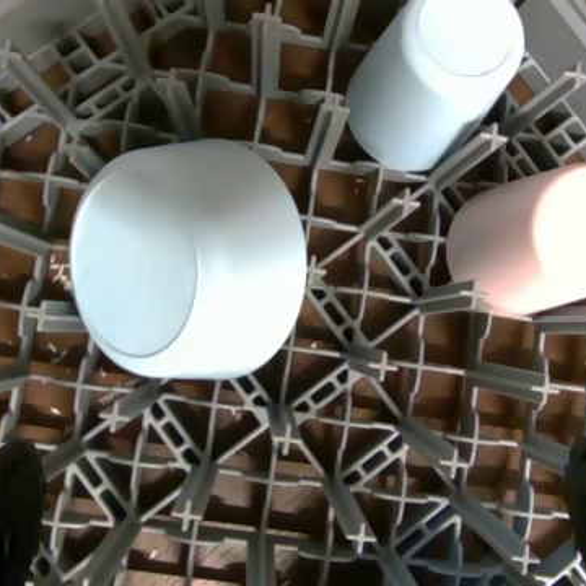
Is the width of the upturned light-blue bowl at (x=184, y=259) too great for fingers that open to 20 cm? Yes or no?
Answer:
no
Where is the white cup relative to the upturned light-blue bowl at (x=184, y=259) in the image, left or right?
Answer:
right
